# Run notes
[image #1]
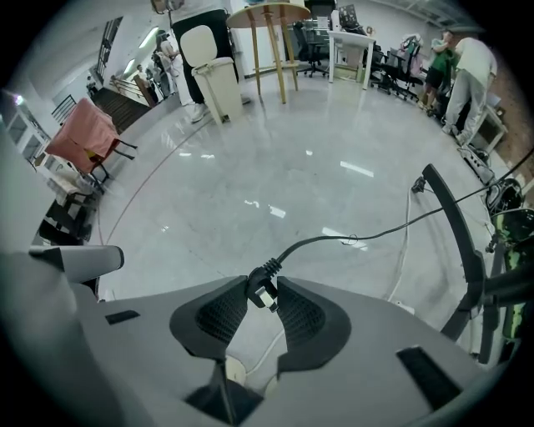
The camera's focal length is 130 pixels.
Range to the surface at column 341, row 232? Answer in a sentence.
Along the camera's viewing axis, the surface at column 341, row 232 is 29.0 centimetres out.
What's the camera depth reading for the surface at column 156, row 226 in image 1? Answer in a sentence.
The range from the camera to the surface at column 156, row 226 in image 1 is 40.8 centimetres.
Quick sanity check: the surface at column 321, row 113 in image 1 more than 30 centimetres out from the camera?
Yes
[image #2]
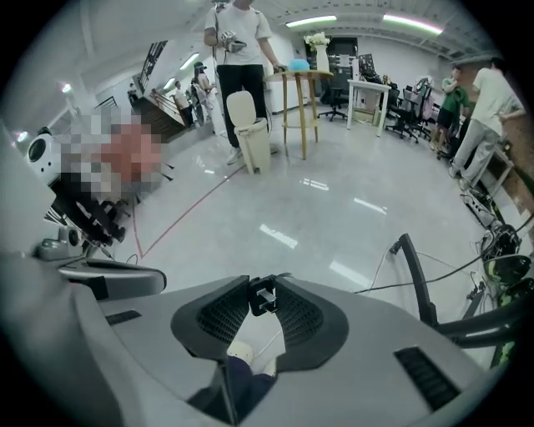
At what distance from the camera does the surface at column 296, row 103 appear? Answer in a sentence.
The distance from the camera to the surface at column 296, row 103 comes out to 324.1 centimetres.
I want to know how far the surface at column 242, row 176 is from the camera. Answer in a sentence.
The surface at column 242, row 176 lies at roughly 106.7 centimetres from the camera.
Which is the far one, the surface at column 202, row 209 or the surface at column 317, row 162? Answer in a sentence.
Of the surface at column 202, row 209 and the surface at column 317, row 162, the one with the larger depth is the surface at column 317, row 162.
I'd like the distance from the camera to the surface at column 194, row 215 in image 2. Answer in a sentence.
The estimated depth of the surface at column 194, row 215 in image 2 from the camera is 86.1 centimetres.
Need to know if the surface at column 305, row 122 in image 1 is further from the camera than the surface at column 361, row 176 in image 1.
Yes
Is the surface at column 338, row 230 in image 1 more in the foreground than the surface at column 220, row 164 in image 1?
Yes
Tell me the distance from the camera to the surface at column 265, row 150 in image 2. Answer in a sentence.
The surface at column 265, row 150 in image 2 has a depth from the camera of 94.5 centimetres.
